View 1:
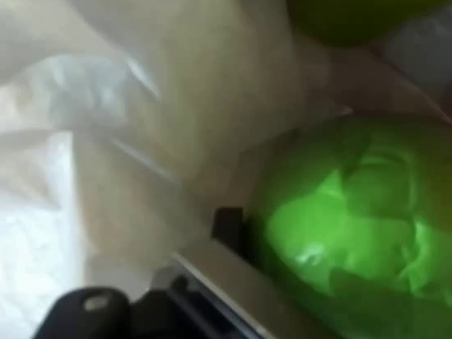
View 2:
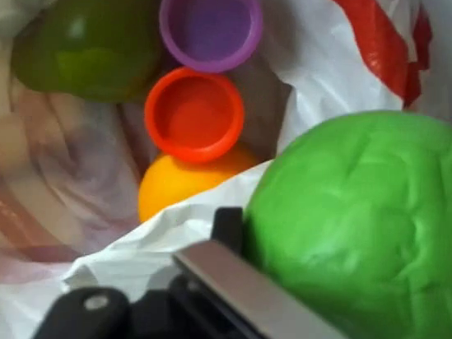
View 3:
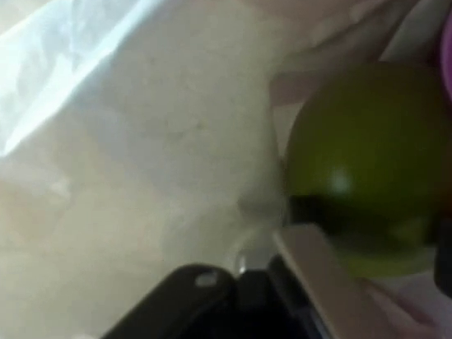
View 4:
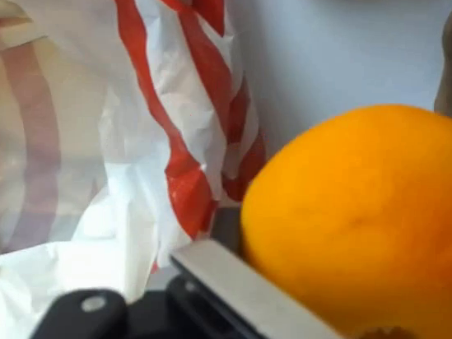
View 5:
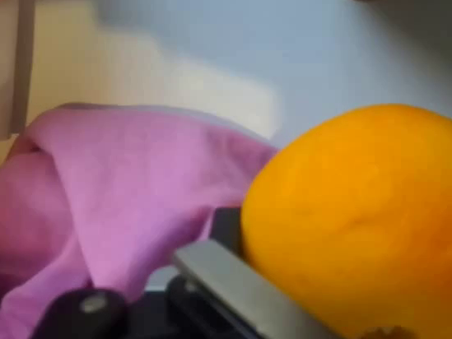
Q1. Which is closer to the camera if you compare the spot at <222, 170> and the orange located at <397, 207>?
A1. orange located at <397, 207>

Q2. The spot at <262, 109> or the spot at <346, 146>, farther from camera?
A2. spot at <262, 109>

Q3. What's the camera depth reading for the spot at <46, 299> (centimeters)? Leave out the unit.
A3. 19.8

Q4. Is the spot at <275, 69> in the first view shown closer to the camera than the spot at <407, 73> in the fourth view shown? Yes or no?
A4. yes

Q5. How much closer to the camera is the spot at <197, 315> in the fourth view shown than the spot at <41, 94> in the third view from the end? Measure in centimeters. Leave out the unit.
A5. 2.2

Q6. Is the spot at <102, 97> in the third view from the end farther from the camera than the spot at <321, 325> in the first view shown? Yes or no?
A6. yes

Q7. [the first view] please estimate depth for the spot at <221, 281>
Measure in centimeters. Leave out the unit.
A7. 11.3

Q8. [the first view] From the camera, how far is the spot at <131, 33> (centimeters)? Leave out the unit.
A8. 11.1

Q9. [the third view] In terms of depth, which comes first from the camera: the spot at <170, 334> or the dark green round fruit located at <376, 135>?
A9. spot at <170, 334>

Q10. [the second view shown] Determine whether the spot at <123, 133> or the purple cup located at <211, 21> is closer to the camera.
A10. purple cup located at <211, 21>

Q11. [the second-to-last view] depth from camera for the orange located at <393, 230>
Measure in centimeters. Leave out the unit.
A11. 11.7

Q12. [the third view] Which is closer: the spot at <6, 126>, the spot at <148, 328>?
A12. spot at <148, 328>

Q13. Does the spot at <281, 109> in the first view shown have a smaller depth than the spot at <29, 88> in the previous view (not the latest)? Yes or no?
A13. yes

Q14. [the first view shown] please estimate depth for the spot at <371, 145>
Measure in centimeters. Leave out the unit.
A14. 13.1

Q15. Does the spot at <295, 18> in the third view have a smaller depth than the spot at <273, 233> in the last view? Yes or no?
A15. no

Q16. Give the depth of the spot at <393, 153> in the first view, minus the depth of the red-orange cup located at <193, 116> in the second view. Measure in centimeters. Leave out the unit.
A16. -18.8

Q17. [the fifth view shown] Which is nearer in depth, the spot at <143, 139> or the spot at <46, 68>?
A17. spot at <143, 139>

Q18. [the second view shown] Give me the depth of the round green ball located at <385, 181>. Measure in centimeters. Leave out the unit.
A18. 13.1

